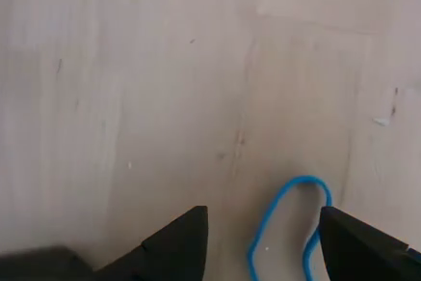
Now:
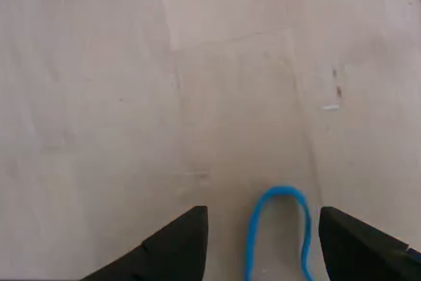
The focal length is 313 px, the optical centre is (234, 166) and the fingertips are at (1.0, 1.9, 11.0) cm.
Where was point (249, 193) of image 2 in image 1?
[279, 173]
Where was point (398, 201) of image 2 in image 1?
[408, 226]
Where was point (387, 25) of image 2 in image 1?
out of view
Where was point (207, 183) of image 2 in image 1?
[244, 151]
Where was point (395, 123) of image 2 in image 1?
out of view
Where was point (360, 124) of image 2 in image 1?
[401, 146]
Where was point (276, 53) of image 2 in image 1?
[351, 54]
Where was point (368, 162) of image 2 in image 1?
[396, 183]
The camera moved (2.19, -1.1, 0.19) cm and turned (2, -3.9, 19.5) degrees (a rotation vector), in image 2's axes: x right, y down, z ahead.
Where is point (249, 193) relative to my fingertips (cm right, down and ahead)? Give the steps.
In image 1: (279, 173)
Lens distortion: small
Without the rotation = (279, 173) rotated by (-2, 3.9, -19.5) degrees = (302, 165)
Parallax in x = 302 - 249 = 53 px
Pixels from centre = 302 - 234 = 68 px
Depth = (focal length × move right - pixels from centre × move ahead) / parallax = (313 × 2.19 - 68 × 0.19) / 53 = (685.47 - 12.92) / 53 = 672.55 / 53 = 12.7 cm
Right of the camera = (x - centre x) × depth / focal length = (249 - 234) × 12.7 / 313 = 0.6 cm
Down from the camera = (y - centre y) × depth / focal length = (193 - 166) × 12.7 / 313 = 1.1 cm
From the fingertips = (right, down, depth) - fingertips = (0.6, 1.1, 12.7) - (1.0, 1.9, 11.0) = (-0.4, -0.8, 1.7) cm
Between the fingers? no
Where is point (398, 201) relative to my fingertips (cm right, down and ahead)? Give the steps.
In image 1: (408, 226)
Lens distortion: small
Without the rotation = (408, 226) rotated by (-2, 3.9, -19.5) degrees = (450, 172)
Parallax in x = 450 - 398 = 52 px
Pixels from centre = 450 - 234 = 216 px
Depth = (focal length × move right - pixels from centre × move ahead) / parallax = (313 × 2.19 - 216 × 0.19) / 52 = (685.47 - 41.04) / 52 = 644.43 / 52 = 12.4 cm
Right of the camera = (x - centre x) × depth / focal length = (398 - 234) × 12.4 / 313 = 6.5 cm
Down from the camera = (y - centre y) × depth / focal length = (201 - 166) × 12.4 / 313 = 1.4 cm
From the fingertips = (right, down, depth) - fingertips = (6.5, 1.4, 12.4) - (1.0, 1.9, 11.0) = (5.5, -0.5, 1.4) cm
Between the fingers? no
